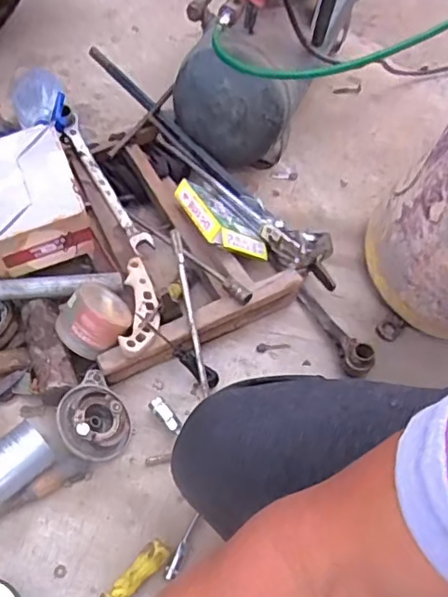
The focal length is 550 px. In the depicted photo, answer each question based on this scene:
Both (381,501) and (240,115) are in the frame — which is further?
(240,115)

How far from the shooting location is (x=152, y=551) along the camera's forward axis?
1.955 feet

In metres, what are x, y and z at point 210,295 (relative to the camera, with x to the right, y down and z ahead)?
(-0.024, 0.006, 0.834)

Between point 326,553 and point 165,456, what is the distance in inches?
17.96

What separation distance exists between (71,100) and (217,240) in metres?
0.439

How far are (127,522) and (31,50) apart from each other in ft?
2.975

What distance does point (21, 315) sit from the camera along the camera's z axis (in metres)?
0.747

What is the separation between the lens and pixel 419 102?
3.739 feet

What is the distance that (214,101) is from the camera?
0.870 m

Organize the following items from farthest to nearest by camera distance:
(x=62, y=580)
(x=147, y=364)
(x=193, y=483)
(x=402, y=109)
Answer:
(x=402, y=109) → (x=147, y=364) → (x=62, y=580) → (x=193, y=483)

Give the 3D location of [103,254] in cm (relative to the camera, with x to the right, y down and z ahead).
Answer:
(-17.7, -5.4, 81.3)

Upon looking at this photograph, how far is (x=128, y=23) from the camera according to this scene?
1176 mm

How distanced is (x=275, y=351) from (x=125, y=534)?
333 mm

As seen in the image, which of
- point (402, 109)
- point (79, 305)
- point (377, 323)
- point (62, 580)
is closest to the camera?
point (62, 580)

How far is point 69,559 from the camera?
596 millimetres

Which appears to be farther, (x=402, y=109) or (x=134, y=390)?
(x=402, y=109)

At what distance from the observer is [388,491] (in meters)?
0.253

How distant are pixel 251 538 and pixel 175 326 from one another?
0.476m

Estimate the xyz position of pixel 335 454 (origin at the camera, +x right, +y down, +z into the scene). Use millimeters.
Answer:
(88, 130, 446)

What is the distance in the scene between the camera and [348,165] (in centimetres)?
102.2

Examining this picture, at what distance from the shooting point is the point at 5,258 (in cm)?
71.4

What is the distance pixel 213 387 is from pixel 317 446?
303 mm

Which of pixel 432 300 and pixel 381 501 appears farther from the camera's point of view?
pixel 432 300
